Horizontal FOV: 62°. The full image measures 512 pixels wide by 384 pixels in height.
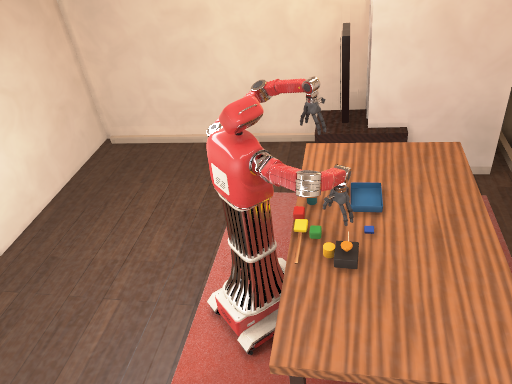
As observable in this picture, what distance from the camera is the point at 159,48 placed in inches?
171.14

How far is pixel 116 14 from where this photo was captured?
4.215 m

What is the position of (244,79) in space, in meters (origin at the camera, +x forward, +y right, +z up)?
(4.384, -0.118, 1.158)

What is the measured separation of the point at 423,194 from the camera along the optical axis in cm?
238.1

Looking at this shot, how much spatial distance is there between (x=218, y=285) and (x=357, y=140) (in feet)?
5.576

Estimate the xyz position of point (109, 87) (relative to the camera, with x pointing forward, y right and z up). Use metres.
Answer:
(4.725, -1.625, 1.159)

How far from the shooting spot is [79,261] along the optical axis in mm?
3430

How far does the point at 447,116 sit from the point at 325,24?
138.0 centimetres

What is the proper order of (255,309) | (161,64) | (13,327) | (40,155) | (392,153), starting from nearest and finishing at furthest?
(255,309) → (392,153) → (13,327) → (40,155) → (161,64)

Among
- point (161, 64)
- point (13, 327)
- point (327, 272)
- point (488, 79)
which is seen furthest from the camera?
point (161, 64)

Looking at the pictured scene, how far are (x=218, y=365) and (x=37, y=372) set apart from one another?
114.5 cm

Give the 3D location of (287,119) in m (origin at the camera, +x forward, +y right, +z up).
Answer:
(4.570, 0.338, 0.778)

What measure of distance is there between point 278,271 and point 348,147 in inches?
38.39

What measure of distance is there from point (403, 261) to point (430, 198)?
52.5cm

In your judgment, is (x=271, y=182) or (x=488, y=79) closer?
(x=271, y=182)

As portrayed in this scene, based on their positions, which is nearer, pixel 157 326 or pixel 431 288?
pixel 431 288

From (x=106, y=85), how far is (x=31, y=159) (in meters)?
1.250

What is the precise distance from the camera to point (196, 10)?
405.2 cm

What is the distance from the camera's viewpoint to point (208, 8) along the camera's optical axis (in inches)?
158.31

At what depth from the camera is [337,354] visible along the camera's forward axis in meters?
1.656

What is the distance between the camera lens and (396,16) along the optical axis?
10.172 feet

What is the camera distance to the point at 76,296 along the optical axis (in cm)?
312.5
